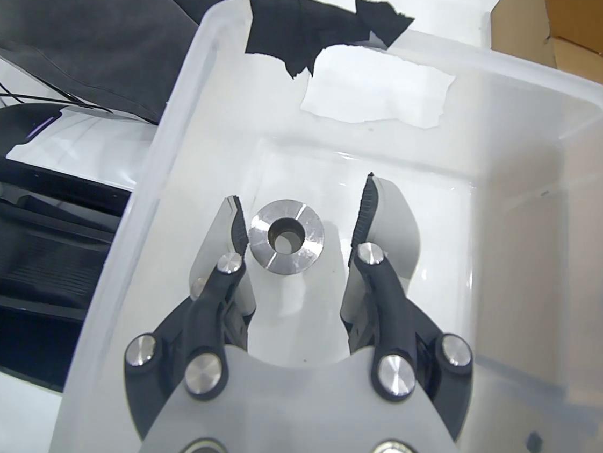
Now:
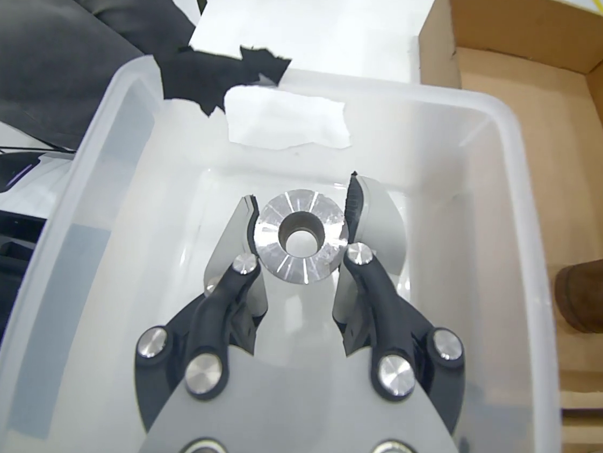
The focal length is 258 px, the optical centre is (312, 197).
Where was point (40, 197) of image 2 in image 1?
[62, 152]
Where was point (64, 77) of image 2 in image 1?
[95, 24]
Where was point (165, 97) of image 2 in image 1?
[247, 50]
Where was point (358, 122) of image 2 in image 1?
[458, 101]
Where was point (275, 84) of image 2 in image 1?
[385, 46]
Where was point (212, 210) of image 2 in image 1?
[268, 181]
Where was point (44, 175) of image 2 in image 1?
[66, 129]
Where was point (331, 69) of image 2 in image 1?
hidden
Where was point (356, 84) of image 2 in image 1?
[475, 57]
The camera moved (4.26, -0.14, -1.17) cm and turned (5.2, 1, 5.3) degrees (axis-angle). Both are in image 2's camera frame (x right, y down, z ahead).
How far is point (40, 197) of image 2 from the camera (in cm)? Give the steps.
In image 1: (62, 152)
Lens distortion: too large to triangulate
Estimated depth: about 43.3 cm
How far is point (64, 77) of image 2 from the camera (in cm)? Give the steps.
In image 1: (95, 24)
Lens distortion: too large to triangulate
Estimated depth: about 36.0 cm
